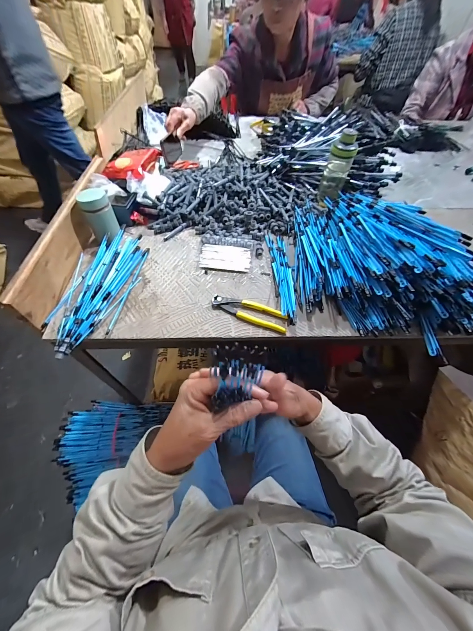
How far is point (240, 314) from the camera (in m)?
0.52
